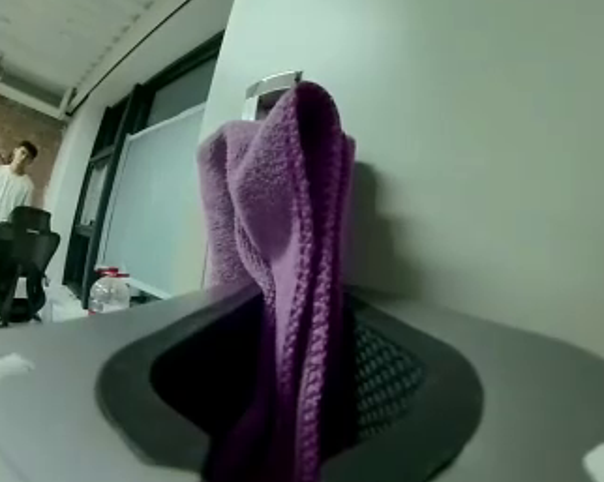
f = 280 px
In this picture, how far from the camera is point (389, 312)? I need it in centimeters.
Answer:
8.9cm from the camera.
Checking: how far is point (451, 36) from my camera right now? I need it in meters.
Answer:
Around 0.091m.
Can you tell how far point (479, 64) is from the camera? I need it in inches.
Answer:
About 3.4in.
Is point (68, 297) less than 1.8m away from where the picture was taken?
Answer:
nope
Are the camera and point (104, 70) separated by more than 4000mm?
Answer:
nope
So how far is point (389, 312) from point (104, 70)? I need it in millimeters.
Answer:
Best guess: 3557mm.
